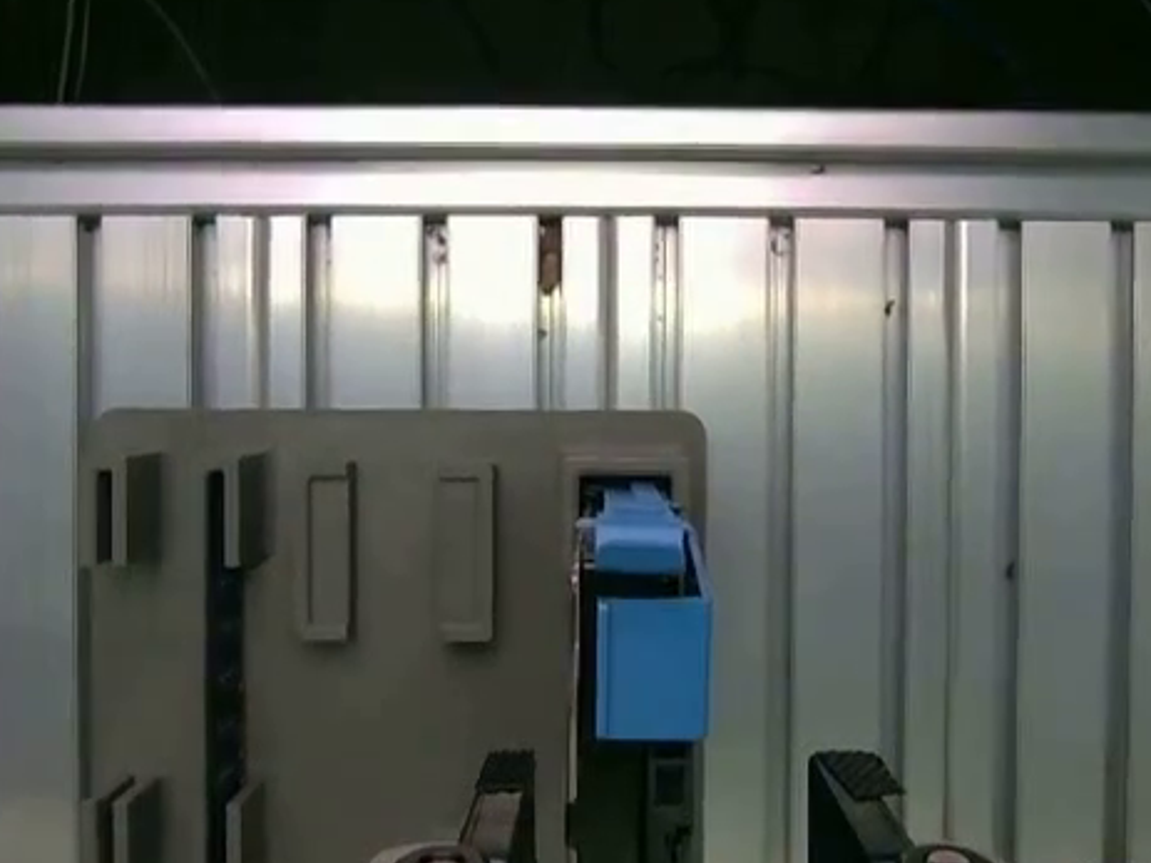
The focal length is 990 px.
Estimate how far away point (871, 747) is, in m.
0.343
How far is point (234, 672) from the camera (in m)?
0.325
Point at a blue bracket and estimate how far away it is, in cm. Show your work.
Location: (655, 630)
Opposite edges: (597, 613), (709, 613)
Size in the image = 709 - 597 = 112 px
Physical size ~ 2.1 cm
Distance = focal length * physical size / size in the image = 990 * 2.1 / 112 = 18.6 cm
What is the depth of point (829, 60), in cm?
117.0
